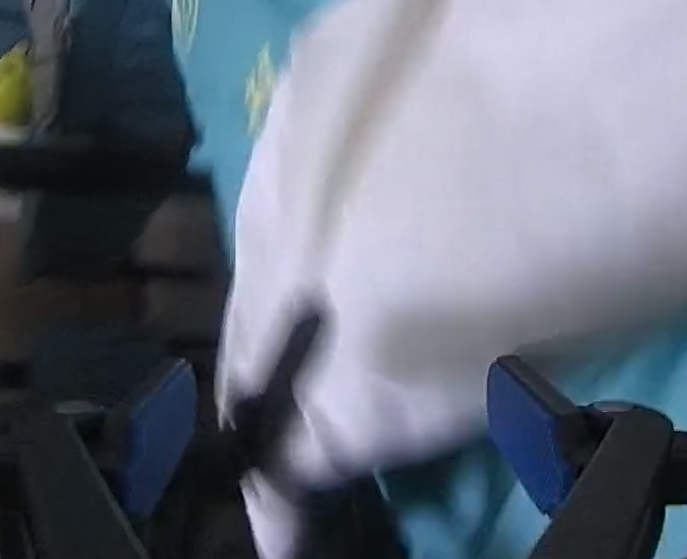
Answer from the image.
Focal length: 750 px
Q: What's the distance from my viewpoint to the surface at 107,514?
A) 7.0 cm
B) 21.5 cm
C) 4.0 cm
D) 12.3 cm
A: A
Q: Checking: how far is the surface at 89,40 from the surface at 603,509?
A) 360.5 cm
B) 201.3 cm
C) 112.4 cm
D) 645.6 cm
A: C
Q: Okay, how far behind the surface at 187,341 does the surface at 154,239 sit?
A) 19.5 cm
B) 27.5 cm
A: B
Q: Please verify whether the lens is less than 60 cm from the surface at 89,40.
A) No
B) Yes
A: A
